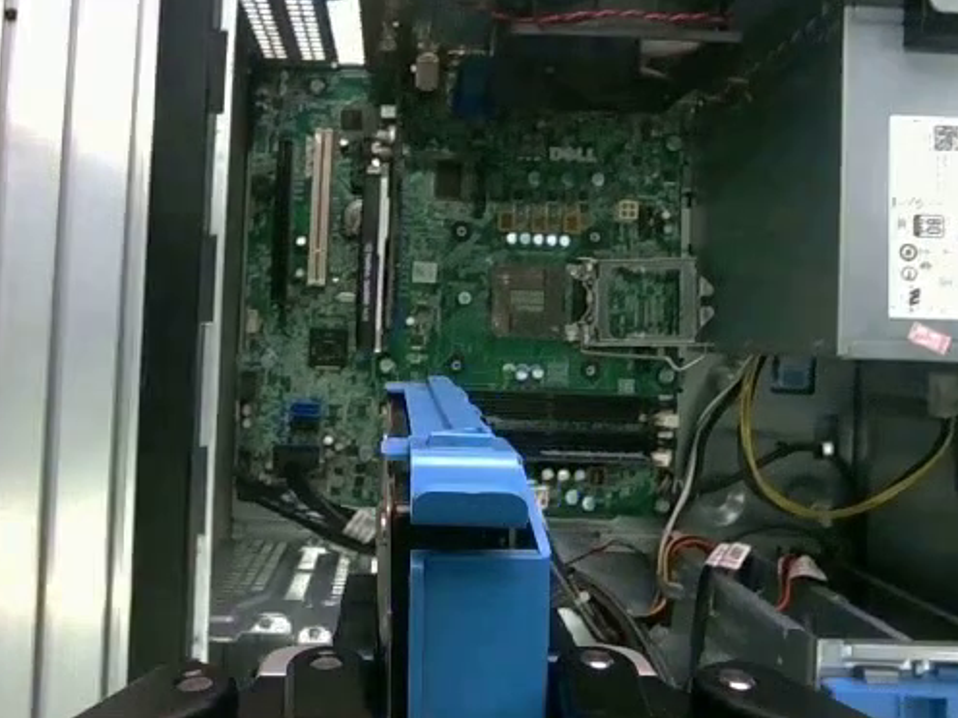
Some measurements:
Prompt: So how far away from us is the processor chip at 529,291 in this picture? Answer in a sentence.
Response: Along the camera's viewing axis, the processor chip at 529,291 is 16.9 inches out.

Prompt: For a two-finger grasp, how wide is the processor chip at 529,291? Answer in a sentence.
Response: The processor chip at 529,291 has a width of 1.6 inches.

